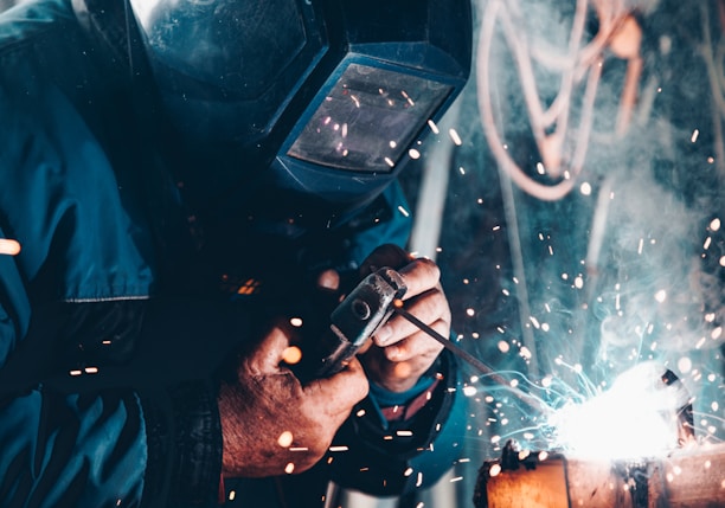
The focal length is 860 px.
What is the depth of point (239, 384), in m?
0.606
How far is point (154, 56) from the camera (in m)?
0.624
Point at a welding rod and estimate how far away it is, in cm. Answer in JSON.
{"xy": [472, 360], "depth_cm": 63.9}
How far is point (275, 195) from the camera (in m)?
0.672
